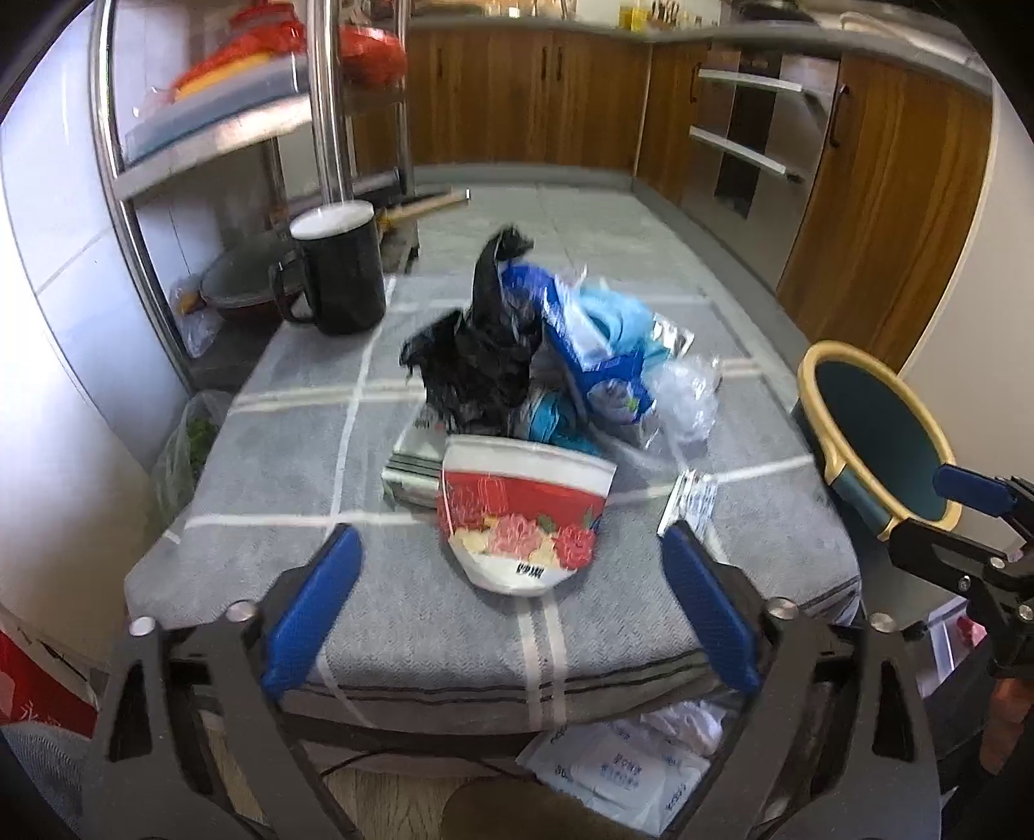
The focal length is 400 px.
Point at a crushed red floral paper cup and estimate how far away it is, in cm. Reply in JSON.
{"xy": [518, 506], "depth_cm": 20.5}
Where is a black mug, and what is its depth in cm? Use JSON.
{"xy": [335, 237], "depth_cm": 28.4}
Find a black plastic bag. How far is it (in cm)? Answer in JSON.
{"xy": [472, 357], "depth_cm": 21.6}
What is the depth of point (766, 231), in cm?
73.0
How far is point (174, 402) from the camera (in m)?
0.49
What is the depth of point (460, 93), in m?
1.16
